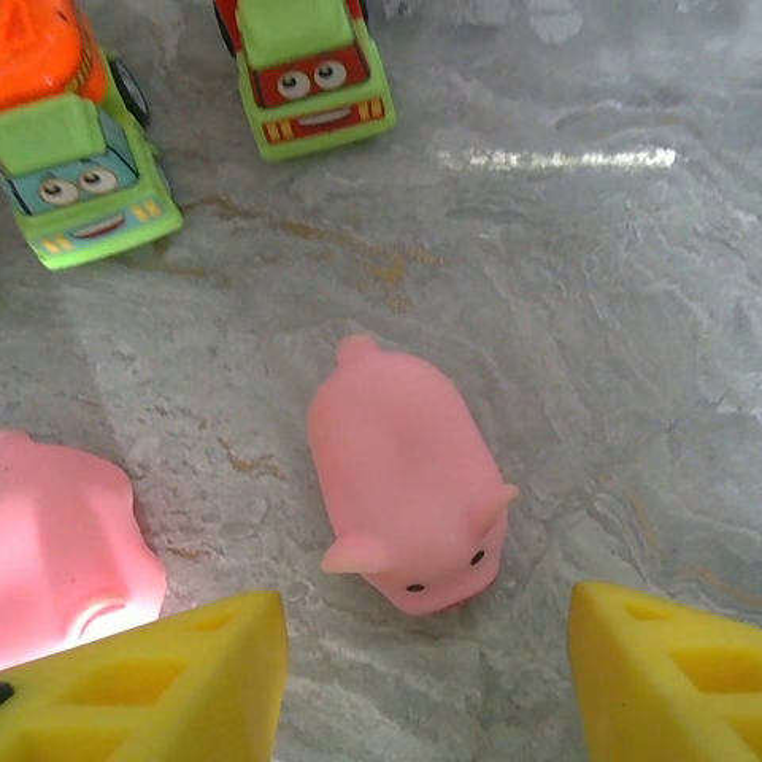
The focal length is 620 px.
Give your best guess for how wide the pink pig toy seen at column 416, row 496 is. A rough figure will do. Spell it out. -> thirty-nine millimetres
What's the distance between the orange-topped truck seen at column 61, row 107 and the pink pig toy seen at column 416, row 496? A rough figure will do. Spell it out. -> ninety-three millimetres
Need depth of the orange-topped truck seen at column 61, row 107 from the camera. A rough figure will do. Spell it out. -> one hundred nine millimetres
